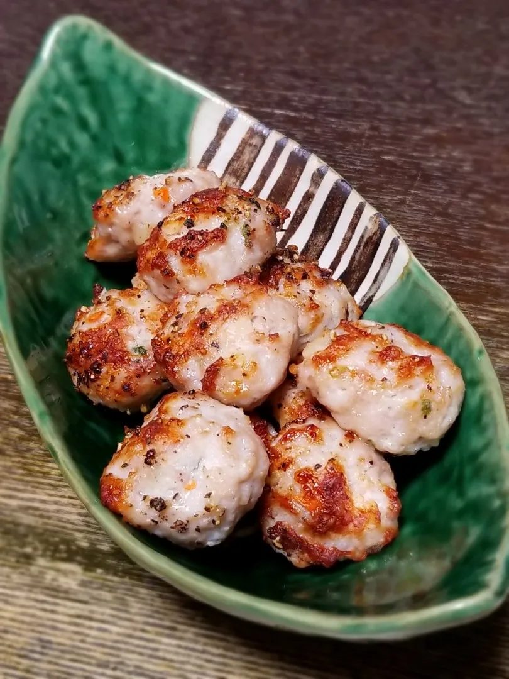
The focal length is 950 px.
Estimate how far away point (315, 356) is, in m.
0.27
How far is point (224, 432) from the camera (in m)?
0.25
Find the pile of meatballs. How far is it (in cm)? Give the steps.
Pixel: (242, 364)
Endpoints: (95, 204), (391, 540)
Size in pixels = √((391 − 95)² + (540 − 204)²) = 448 px
True size ≈ 12.5 cm
Distance = focal length × true size / size in pixels = 950 × 12.5 / 448 = 26.5 cm
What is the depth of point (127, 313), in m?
0.30
